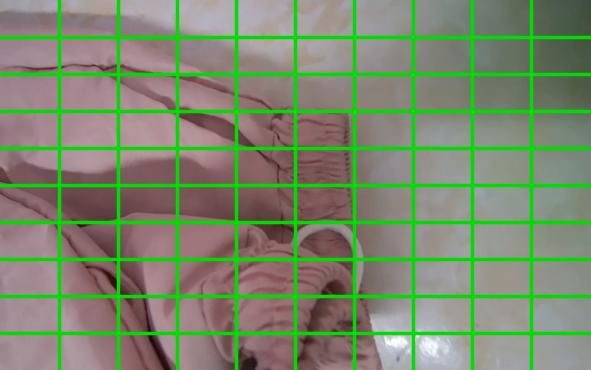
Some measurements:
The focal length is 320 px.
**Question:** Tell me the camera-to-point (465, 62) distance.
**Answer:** 17.4 cm

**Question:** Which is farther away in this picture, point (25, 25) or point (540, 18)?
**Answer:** point (25, 25)

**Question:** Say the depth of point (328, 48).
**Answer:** 18.5 cm

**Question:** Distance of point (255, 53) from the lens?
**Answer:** 19.3 cm

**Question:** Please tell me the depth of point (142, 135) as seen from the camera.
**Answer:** 19.9 cm

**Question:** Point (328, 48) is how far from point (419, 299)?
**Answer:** 14.8 cm

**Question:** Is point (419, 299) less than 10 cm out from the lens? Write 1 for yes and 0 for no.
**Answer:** 0

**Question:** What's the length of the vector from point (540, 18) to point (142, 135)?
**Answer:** 22.6 cm

